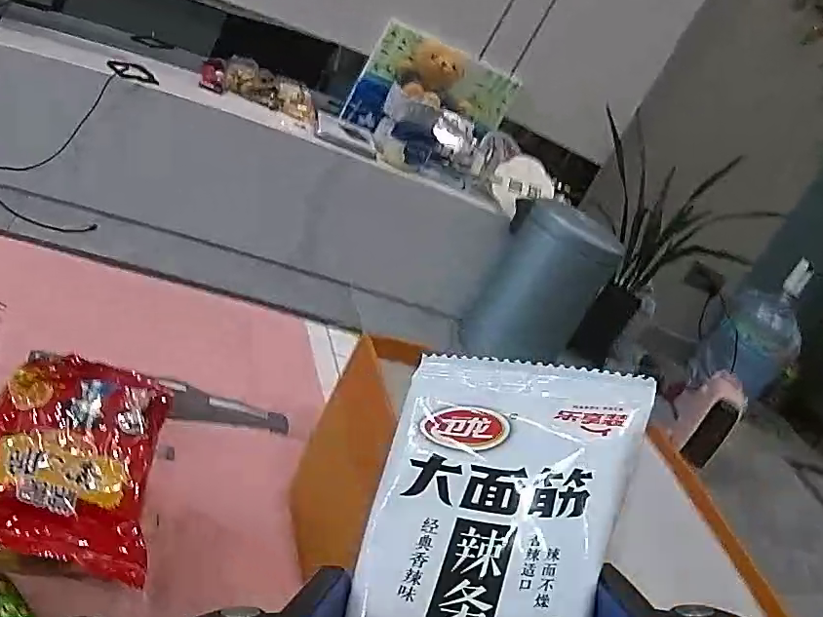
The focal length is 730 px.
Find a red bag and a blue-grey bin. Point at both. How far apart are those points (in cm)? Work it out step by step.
Red bag: at (57, 467), depth ≈ 27.4 cm
Blue-grey bin: at (560, 256), depth ≈ 156.0 cm
Gap in the image plane ≈ 51.5 cm
Depth gap = 156.0 - 27.4 = 128.6 cm
Distance = √(gap in the image plane² + depth gap²) = √(51.5² + 128.6²) = 138.5 cm
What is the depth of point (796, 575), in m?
1.599
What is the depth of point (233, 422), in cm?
44.1
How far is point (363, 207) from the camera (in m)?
1.560
